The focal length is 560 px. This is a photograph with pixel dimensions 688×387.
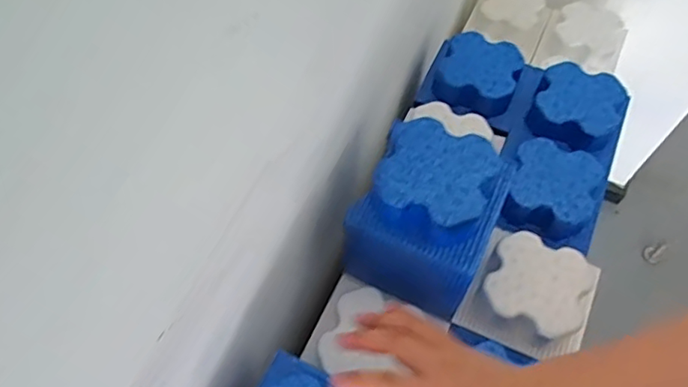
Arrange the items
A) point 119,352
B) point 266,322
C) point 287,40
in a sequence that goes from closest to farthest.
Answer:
point 119,352 < point 266,322 < point 287,40

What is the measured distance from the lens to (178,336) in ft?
3.16

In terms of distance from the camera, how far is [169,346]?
958mm

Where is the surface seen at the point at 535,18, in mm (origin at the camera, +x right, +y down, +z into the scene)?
(373, -341, 1121)

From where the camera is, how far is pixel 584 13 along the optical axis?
113.2cm

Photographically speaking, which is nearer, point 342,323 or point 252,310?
point 342,323

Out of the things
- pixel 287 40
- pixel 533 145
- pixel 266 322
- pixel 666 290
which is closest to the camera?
pixel 533 145

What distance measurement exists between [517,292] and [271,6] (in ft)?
2.92

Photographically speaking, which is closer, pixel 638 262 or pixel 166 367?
pixel 166 367

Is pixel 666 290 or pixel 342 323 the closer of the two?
pixel 342 323

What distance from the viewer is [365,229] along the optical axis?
2.001 ft

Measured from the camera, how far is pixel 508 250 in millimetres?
710

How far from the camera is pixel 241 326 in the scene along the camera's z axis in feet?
3.37

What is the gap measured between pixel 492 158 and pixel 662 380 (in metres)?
0.27

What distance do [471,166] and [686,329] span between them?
0.25 meters

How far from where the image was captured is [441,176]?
0.58 meters

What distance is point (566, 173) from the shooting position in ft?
2.52

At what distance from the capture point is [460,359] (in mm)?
437

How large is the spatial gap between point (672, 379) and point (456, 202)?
238 mm

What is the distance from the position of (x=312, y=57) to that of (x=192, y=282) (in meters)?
0.65

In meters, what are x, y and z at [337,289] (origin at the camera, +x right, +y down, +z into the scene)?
(-0.009, 0.125, 0.731)

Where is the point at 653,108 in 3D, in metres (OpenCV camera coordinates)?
(0.807, -0.221, 1.508)

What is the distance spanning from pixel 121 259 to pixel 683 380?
0.86 m
